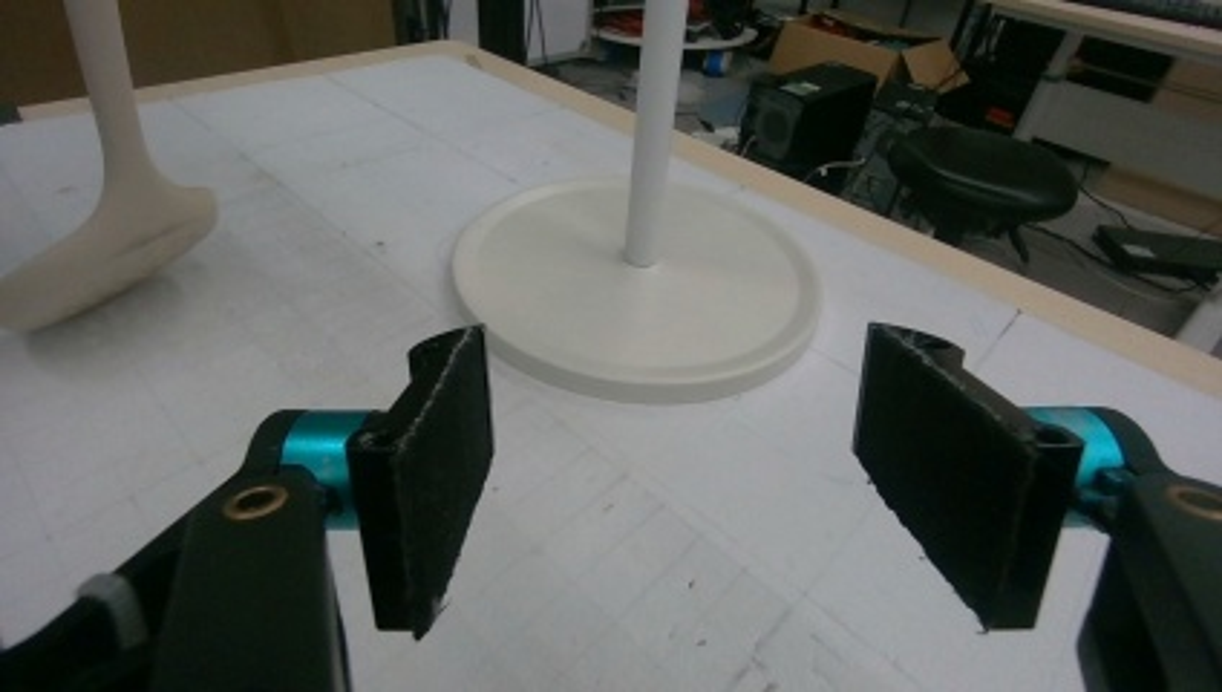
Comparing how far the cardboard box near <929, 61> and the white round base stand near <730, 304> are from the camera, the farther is the cardboard box.
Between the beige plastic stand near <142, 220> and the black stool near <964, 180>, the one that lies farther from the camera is the black stool.
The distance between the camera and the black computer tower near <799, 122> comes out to 152cm.
